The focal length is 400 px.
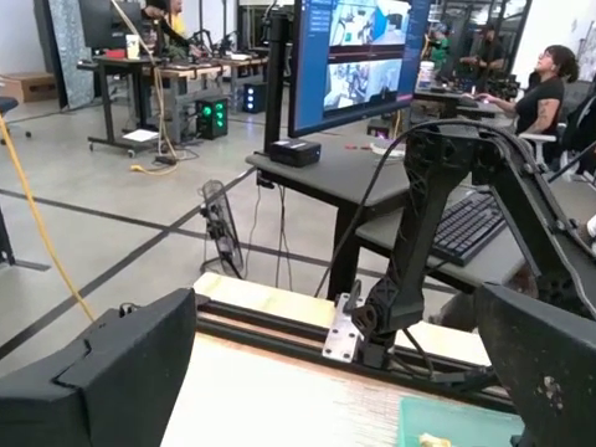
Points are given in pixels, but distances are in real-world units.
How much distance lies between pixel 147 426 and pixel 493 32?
522.1 cm

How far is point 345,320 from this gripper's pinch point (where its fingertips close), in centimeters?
65.6

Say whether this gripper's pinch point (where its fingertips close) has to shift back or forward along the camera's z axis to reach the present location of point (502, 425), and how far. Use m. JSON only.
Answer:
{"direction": "forward", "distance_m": 0.420}

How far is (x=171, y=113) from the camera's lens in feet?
14.88

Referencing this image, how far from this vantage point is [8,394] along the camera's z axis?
0.181 ft

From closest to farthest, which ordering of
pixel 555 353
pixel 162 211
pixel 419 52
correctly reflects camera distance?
pixel 555 353
pixel 419 52
pixel 162 211

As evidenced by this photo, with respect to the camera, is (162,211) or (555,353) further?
(162,211)

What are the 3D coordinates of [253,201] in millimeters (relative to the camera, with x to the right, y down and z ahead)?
(-380, -186, 3452)

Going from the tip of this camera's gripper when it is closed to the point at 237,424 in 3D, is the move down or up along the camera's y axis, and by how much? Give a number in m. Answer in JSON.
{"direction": "down", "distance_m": 0.259}

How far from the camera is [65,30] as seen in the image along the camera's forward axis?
5.31 meters

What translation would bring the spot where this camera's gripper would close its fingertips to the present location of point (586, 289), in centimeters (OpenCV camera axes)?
(24.2, 3.8, 23.9)

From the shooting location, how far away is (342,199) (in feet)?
3.32

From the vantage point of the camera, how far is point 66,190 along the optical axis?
10.956 ft

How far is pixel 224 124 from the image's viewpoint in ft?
16.81

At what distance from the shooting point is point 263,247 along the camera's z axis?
2.78 meters

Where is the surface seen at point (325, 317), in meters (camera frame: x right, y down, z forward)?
(0.053, 0.181, 0.776)

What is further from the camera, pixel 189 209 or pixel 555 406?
pixel 189 209

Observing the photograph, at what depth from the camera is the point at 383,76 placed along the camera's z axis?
1280 millimetres

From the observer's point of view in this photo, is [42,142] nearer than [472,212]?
No

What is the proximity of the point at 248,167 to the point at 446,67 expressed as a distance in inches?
93.65

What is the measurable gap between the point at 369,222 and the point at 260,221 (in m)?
2.17

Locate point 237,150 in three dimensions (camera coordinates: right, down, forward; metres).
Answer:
(-0.712, -0.854, 4.737)

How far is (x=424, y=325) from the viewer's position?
0.78 meters

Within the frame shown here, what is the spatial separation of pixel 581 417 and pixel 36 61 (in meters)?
7.32

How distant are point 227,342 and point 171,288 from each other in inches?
65.54

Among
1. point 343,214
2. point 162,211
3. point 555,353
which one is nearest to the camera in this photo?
point 555,353

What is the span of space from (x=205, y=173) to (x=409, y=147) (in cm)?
365.4
